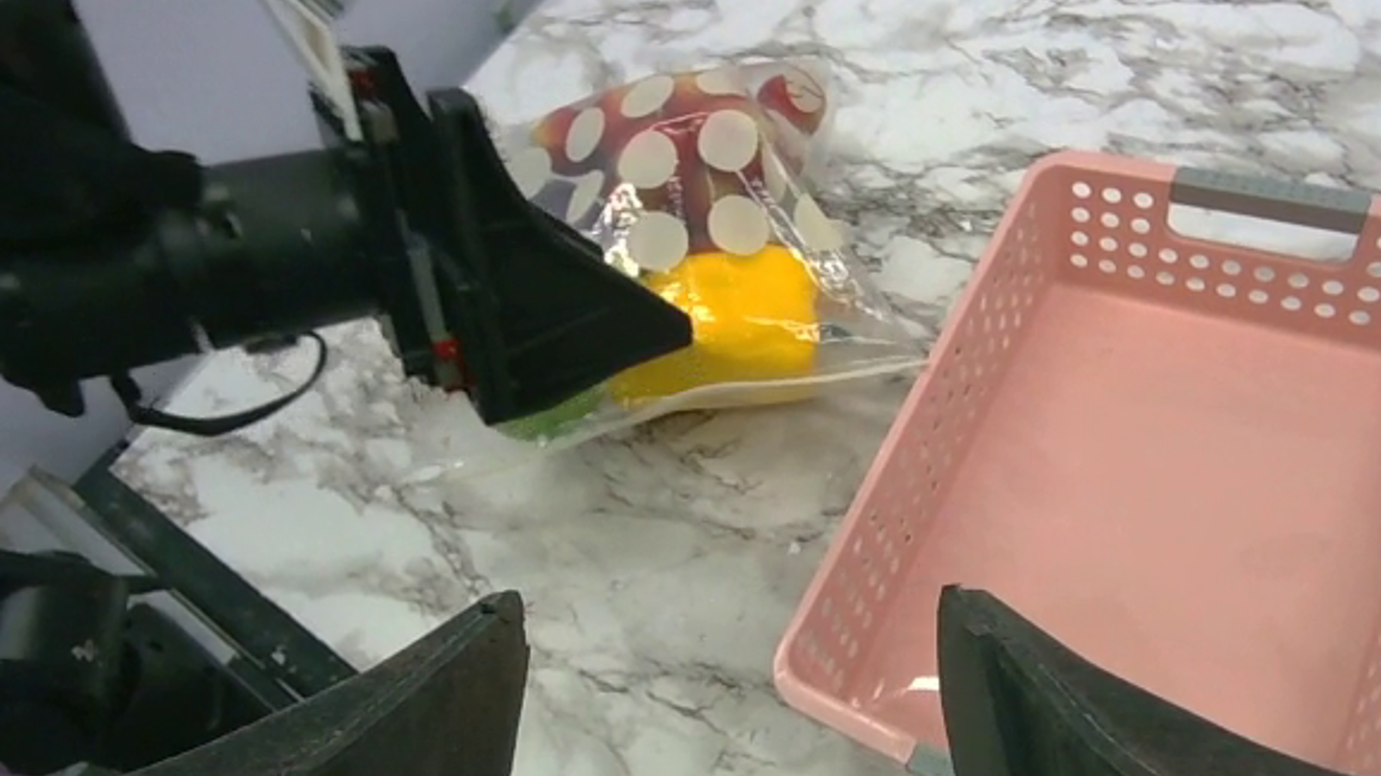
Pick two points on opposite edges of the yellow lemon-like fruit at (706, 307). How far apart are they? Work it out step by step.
Real span: about 6.0 cm
Edges: (698, 254), (719, 383)
Span in pixels = sqrt((719 - 698)^2 + (383 - 254)^2) = 131 px
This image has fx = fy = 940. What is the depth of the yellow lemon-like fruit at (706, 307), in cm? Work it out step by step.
Distance from the camera = focal length * real span / span in pixels = 940 * 6.0 / 131 = 43.1 cm
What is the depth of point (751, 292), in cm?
43.0
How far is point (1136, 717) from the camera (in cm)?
9.1
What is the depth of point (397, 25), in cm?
76.2
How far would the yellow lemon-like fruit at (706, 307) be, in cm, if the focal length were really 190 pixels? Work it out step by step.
Distance from the camera = focal length * real span / span in pixels = 190 * 6.0 / 131 = 8.7 cm
